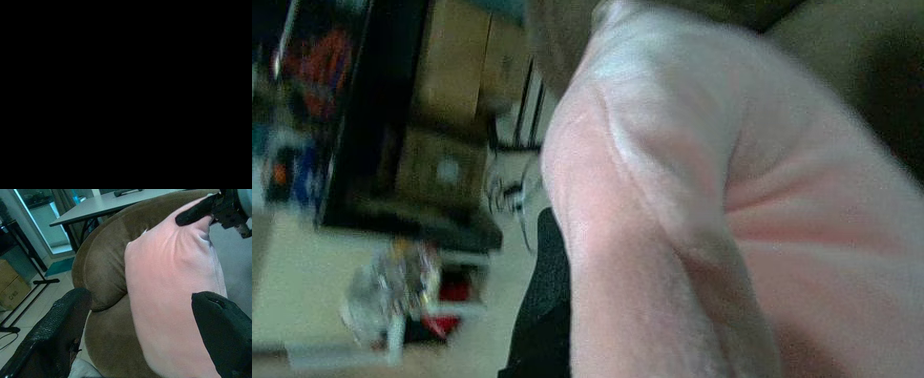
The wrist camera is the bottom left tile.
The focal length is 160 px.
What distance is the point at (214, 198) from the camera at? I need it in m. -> 0.25 m
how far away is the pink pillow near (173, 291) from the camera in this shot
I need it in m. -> 0.36 m
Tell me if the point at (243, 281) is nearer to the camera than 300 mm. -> No
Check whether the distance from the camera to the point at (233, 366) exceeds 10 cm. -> No
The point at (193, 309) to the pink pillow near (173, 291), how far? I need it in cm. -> 26 cm
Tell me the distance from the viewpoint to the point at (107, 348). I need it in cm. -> 58 cm
